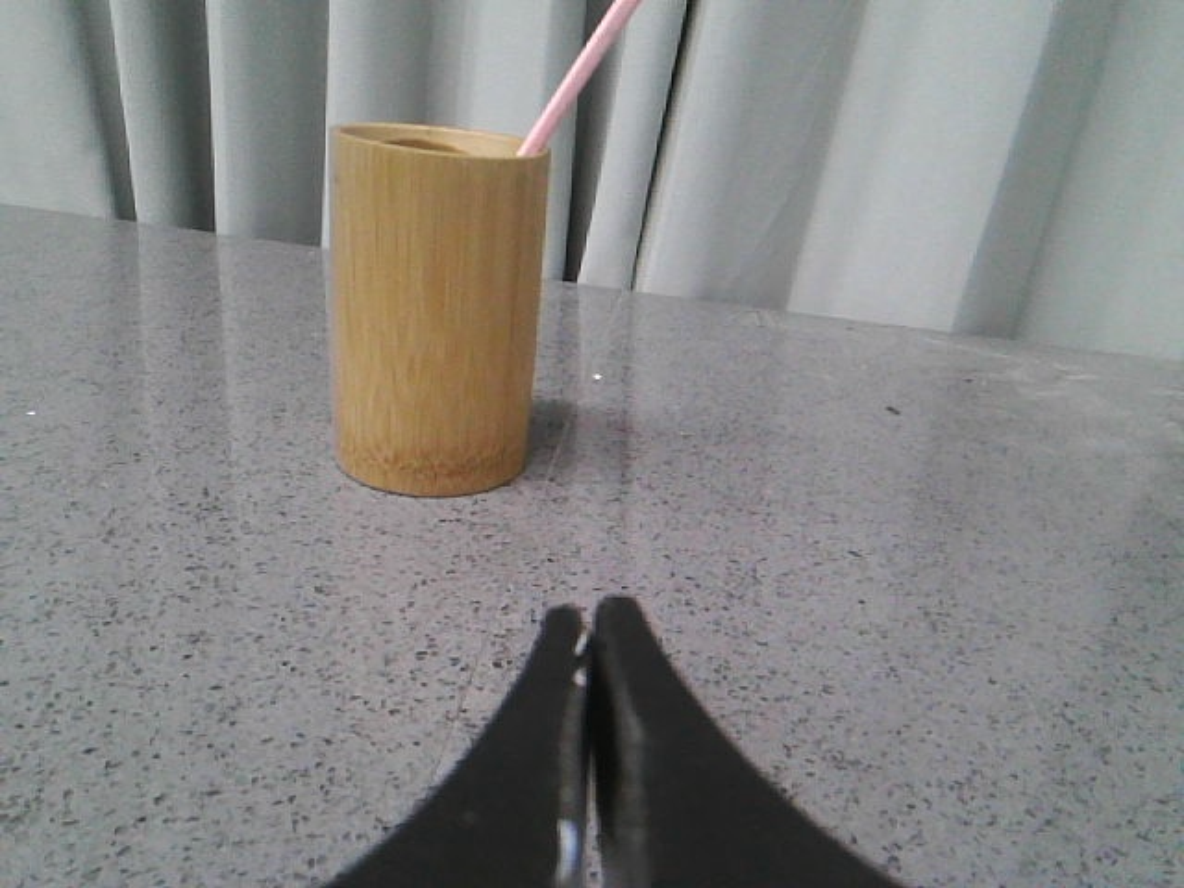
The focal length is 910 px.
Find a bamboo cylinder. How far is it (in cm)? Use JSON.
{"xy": [441, 304], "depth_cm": 31.5}
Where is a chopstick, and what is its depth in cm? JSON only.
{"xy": [576, 78], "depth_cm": 33.3}
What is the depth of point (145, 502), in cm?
32.3
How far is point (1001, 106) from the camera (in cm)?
60.1
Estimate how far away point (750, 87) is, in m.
0.628
